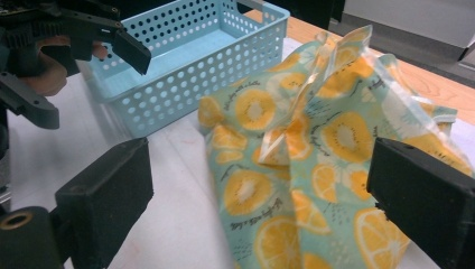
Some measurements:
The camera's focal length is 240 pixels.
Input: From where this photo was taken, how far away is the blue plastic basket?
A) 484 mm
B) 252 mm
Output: A) 484 mm
